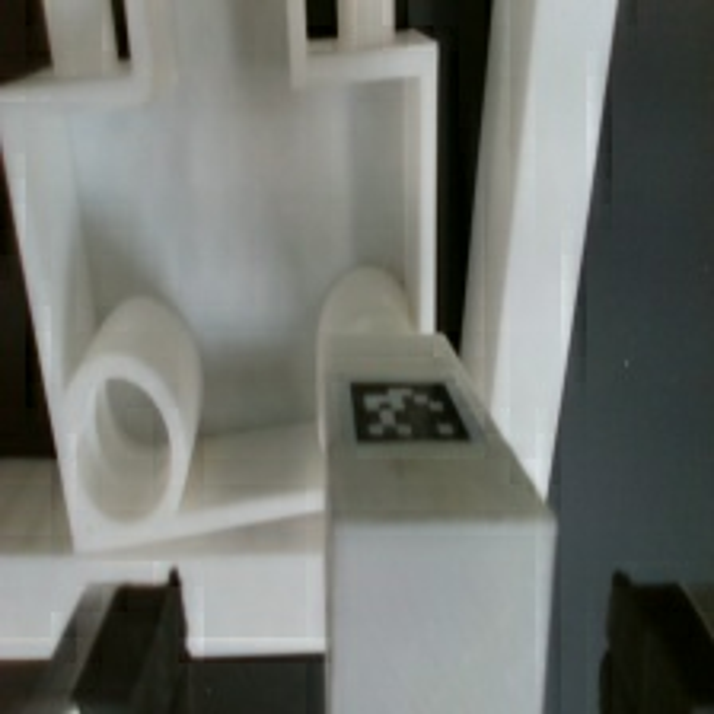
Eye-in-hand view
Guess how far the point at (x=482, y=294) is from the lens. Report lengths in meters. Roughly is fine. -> Maybe 0.15 m.
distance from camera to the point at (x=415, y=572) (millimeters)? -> I'd estimate 67 mm.
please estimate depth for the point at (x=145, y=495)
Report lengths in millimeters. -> Approximately 146 mm.
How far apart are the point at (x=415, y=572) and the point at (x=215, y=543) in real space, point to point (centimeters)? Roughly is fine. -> Just about 9 cm.
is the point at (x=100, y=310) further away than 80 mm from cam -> yes
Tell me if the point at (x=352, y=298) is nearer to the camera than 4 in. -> no
